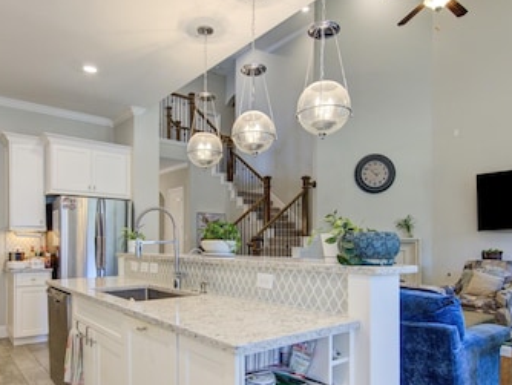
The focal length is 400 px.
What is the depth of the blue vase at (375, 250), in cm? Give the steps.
Edges: (342, 248), (400, 248)
True size: about 24.3 cm
Size in pixels = 400 - 342 = 58 px
Distance = focal length * true size / size in pixels = 400 * 24.3 / 58 = 167.6 cm
